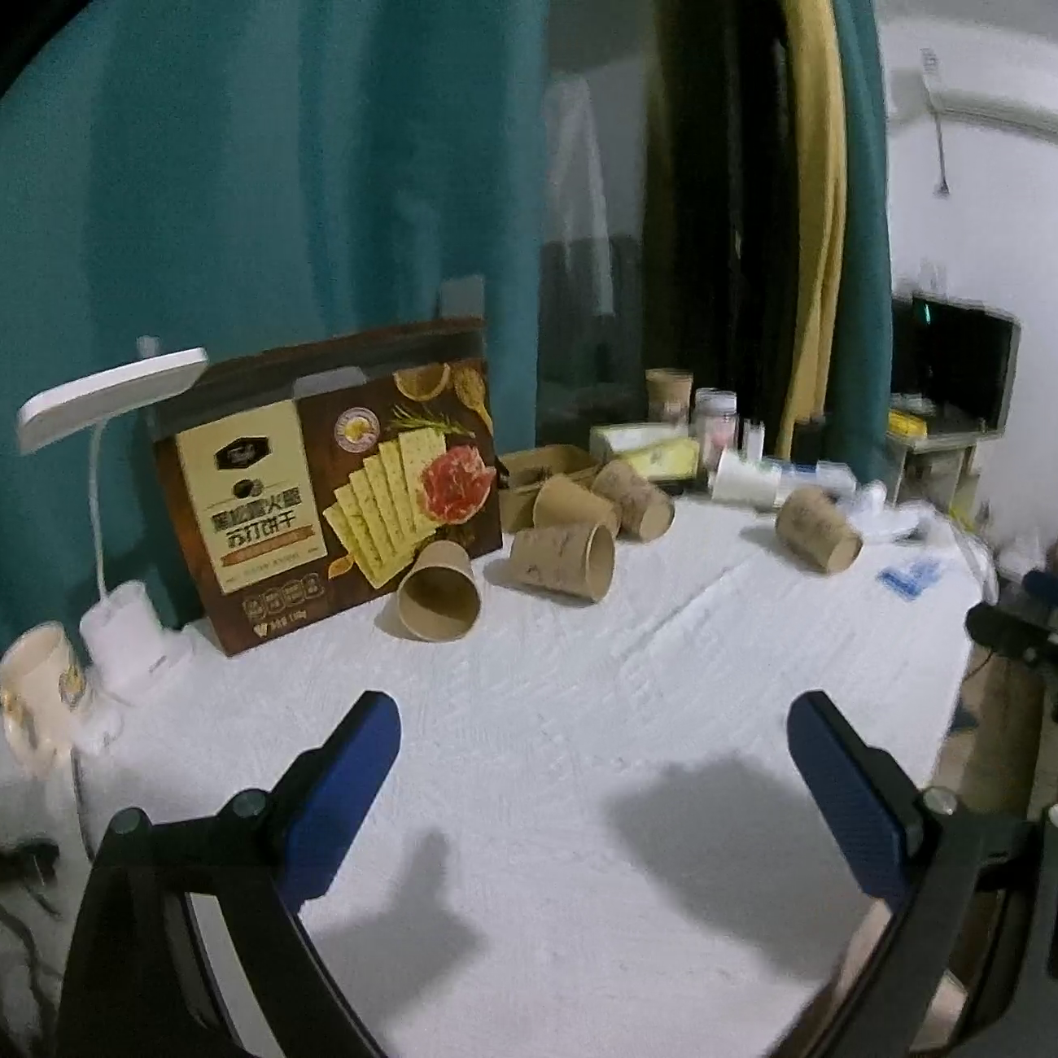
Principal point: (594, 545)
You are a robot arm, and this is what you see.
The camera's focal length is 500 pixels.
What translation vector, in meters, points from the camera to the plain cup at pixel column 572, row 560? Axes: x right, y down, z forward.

(-0.018, 0.005, 0.451)

